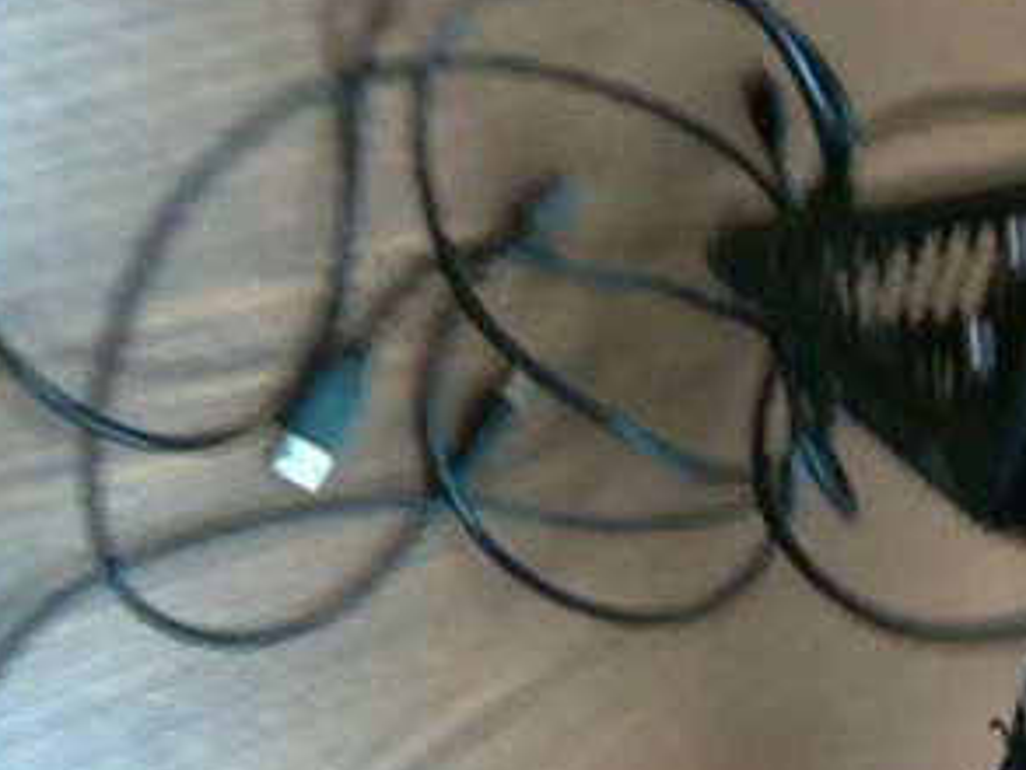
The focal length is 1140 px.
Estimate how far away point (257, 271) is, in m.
0.338
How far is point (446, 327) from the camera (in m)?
0.377
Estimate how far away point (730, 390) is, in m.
0.452
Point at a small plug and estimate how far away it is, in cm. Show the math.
Pixel: (316, 421)
Edges: (287, 478), (351, 350)
Apparent size = sqrt((351 - 287)^2 + (478 - 350)^2) = 143 px
True size: about 4.4 cm
Depth = focal length * true size / apparent size = 1140 * 4.4 / 143 = 35.1 cm
